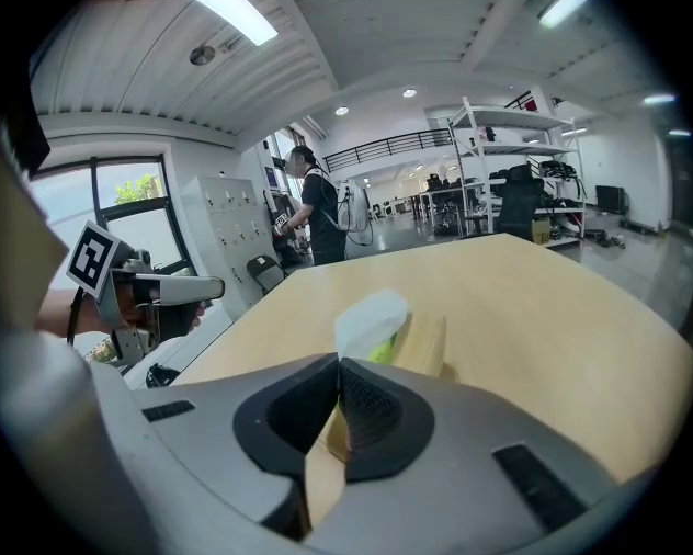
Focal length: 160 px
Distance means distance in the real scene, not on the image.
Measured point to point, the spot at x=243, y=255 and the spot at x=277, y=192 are 6.2 feet apart.
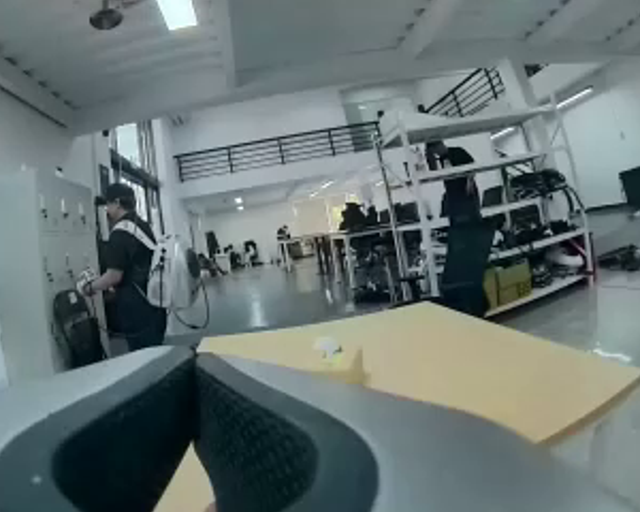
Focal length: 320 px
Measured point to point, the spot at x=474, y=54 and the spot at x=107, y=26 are 12.3 feet apart.
